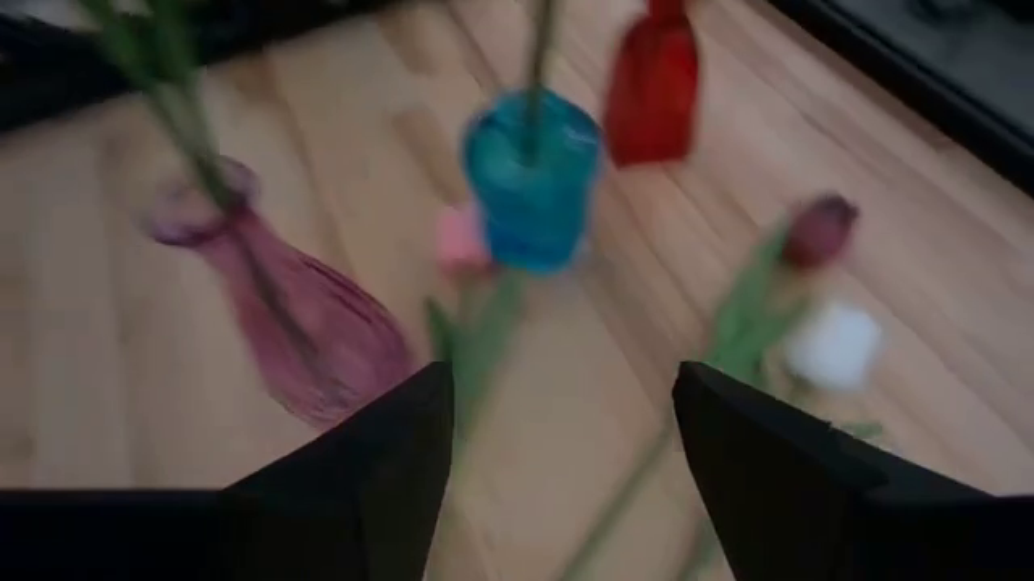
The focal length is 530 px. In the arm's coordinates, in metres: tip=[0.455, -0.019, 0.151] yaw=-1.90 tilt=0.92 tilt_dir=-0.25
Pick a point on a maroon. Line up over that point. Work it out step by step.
Maroon: at (819, 229)
Where the gripper would land: (578, 510)
Gap right in the image: about 0.134 m
Gap up in the image: about 0.133 m
Image right, in the arm's axes = (cos(yaw), sin(yaw)) = (cos(-1.90), sin(-1.90)) = (-0.323, -0.946)
Image up, in the arm's axes = (-sin(yaw), cos(yaw)) = (0.946, -0.323)
Move = gap right * image right + gap up * image up = 0.134 * (-0.323, -0.946) + 0.133 * (0.946, -0.323) = (0.083, -0.170) m
Goal = tip + move = (0.455, -0.019) + (0.083, -0.170) = (0.538, -0.189) m
Distance to move = sqrt(0.083^2 + (-0.170)^2) = 0.189 m
Already lined up (within 0.02 m)? 0.189 >= 0.02, so no
